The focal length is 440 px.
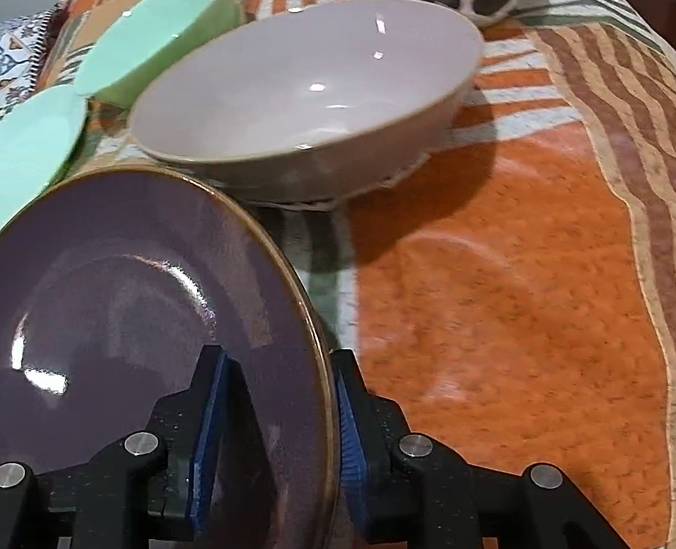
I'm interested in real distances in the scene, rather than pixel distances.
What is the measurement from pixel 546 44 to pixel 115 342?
266 mm

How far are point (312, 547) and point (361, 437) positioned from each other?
3.2 centimetres

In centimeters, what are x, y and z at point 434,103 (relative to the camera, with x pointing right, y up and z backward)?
(3.1, 5.2, -12.5)

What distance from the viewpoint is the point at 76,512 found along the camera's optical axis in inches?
2.10

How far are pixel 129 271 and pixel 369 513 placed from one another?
11.9 cm

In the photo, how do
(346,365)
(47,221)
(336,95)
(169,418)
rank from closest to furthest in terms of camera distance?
(169,418)
(346,365)
(47,221)
(336,95)

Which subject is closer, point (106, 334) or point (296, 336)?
point (296, 336)

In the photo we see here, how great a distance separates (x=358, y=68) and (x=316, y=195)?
99mm

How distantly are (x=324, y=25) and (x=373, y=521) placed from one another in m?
0.232

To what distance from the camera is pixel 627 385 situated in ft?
0.415

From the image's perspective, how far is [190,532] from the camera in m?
0.063

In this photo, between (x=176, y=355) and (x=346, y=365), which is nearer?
(x=346, y=365)

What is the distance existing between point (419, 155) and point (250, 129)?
0.109 meters

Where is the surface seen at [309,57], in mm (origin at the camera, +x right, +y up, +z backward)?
(-13, 118, -219)

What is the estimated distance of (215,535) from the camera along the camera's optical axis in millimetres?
97

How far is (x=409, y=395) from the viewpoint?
14.4 centimetres

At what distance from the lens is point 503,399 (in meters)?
0.136

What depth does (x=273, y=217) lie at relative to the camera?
185 mm

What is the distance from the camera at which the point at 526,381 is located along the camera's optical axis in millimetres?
137

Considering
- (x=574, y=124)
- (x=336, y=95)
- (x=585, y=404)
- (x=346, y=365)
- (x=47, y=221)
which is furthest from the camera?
(x=336, y=95)

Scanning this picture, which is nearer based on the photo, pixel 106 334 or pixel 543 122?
pixel 106 334

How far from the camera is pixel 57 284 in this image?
155 mm

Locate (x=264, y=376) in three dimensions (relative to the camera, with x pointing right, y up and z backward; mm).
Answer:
(-19, -27, -111)
